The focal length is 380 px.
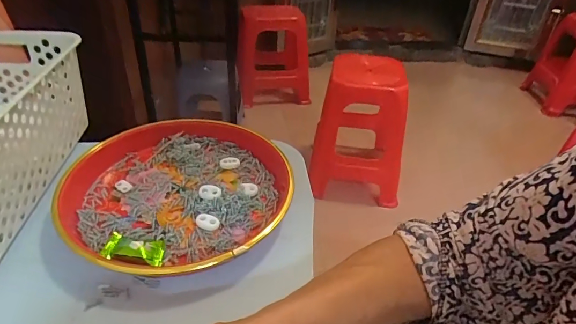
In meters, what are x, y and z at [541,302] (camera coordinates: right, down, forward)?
(0.196, 0.108, 0.294)

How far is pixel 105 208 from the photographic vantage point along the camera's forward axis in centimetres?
37.5

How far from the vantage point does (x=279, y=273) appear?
0.331m

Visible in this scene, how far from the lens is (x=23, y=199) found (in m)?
0.350

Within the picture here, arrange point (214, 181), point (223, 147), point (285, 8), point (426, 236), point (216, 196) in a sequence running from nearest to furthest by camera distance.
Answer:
point (426, 236)
point (216, 196)
point (214, 181)
point (223, 147)
point (285, 8)

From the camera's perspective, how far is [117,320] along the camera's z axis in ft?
0.943

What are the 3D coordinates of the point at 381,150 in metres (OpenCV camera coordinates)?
(0.409, -0.050, 1.662)

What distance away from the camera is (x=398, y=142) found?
1503mm

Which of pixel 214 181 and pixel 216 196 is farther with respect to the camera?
pixel 214 181

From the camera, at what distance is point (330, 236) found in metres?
1.358

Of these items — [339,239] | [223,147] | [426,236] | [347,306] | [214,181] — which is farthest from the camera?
[339,239]

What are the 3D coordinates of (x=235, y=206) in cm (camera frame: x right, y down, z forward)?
(-5.2, 4.4, 37.2)

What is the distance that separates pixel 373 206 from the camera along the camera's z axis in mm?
1580

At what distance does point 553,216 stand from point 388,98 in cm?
116.5

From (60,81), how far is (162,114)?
2.045m

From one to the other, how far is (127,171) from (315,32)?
2496 mm

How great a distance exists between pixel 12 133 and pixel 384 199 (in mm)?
1409

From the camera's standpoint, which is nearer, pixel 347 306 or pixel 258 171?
pixel 347 306

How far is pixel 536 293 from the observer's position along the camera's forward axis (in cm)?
29.2

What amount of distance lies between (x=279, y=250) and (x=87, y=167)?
22.5 cm

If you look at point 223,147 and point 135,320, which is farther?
point 223,147

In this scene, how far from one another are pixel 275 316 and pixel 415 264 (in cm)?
12.2

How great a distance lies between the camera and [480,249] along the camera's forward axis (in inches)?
11.54
